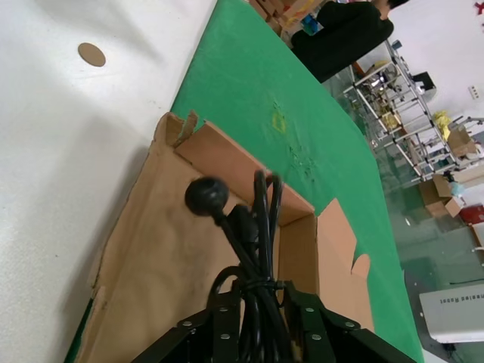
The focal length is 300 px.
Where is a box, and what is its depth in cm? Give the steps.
Position in the image: (437, 198)
Opposite edges: (428, 181), (448, 214)
Apparent size = √((448 − 428)² + (214 − 181)²) = 39 px
True size ≈ 59.3 cm
Depth = focal length × true size / apparent size = 300 × 59.3 / 39 = 456.2 cm
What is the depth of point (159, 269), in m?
0.239
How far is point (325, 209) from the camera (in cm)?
37.1
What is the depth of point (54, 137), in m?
0.227
